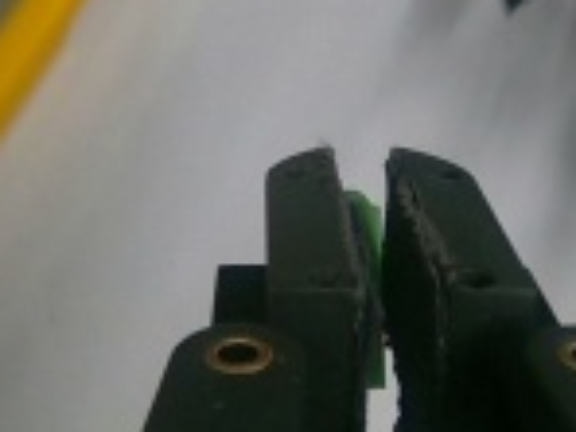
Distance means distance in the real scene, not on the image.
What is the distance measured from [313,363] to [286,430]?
18 millimetres

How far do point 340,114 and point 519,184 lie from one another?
77 millimetres

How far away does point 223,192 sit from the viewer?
12.28 inches

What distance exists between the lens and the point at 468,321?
7.9 centimetres

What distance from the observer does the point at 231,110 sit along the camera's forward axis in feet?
1.071

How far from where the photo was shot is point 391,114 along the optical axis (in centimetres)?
33.9

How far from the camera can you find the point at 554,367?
0.070 m

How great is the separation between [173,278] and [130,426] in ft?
0.169

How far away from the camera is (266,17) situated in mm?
347

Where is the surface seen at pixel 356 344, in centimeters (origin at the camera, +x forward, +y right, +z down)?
(8.1, 0.6, 1.2)

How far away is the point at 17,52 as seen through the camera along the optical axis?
0.962 ft

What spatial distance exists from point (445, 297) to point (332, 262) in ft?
0.039

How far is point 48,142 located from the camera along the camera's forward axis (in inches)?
12.08

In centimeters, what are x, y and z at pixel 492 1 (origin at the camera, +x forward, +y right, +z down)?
(37.2, 9.1, -9.6)

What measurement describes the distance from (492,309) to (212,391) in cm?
2.8

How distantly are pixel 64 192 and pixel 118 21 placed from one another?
0.254ft

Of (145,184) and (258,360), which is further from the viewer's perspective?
(145,184)

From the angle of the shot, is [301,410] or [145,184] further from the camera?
[145,184]

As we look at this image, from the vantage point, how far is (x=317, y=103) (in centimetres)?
33.5

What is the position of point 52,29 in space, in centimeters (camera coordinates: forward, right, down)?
(30.4, -8.6, -6.8)
